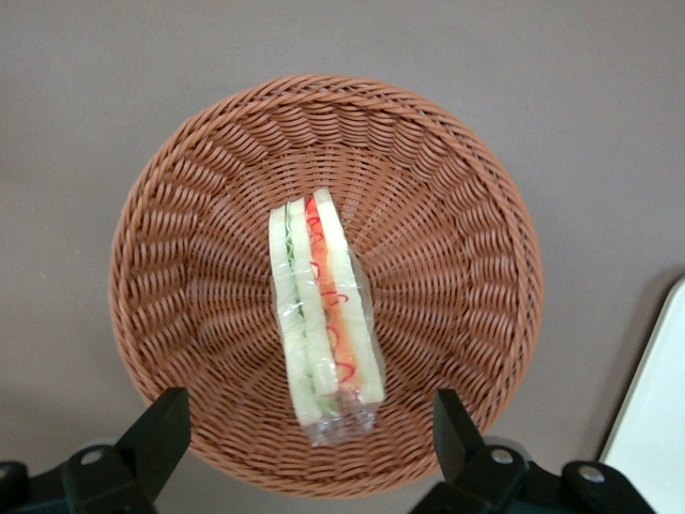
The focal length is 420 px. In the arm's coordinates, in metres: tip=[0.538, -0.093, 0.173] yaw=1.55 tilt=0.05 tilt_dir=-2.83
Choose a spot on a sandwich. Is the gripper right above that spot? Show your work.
Sandwich: at (323, 319)
Going straight down, the gripper lands at: (324, 346)
Offset right in the image ≈ -0.001 m
Offset up in the image ≈ 0.012 m
Image right, in the arm's axes = (cos(yaw), sin(yaw)) = (cos(1.55), sin(1.55)) = (0.021, 1.000)
Image up, in the arm's axes = (-sin(yaw), cos(yaw)) = (-1.000, 0.021)
Move = offset right * image right + offset up * image up = -0.001 * (0.021, 1.000) + 0.012 * (-1.000, 0.021) = (-0.012, -0.001) m
Goal = tip + move = (0.538, -0.093) + (-0.012, -0.001) = (0.526, -0.094) m
Distance to move = sqrt((-0.012)^2 + (-0.001)^2) = 0.012 m
Lined up (within 0.02 m)? 0.012 < 0.02, so yes
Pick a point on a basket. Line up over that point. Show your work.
Basket: at (214, 213)
Going straight down, the gripper lands at: (324, 346)
Offset right in the image ≈ -0.088 m
Offset up in the image ≈ 0.072 m
Image right, in the arm's axes = (cos(yaw), sin(yaw)) = (cos(1.55), sin(1.55)) = (0.021, 1.000)
Image up, in the arm's axes = (-sin(yaw), cos(yaw)) = (-1.000, 0.021)
Move = offset right * image right + offset up * image up = -0.088 * (0.021, 1.000) + 0.072 * (-1.000, 0.021) = (-0.074, -0.086) m
Goal = tip + move = (0.538, -0.093) + (-0.074, -0.086) = (0.464, -0.179) m
Distance to move = sqrt((-0.074)^2 + (-0.086)^2) = 0.113 m
Lined up to begin with (within 0.02 m)? 0.113 >= 0.02, so no
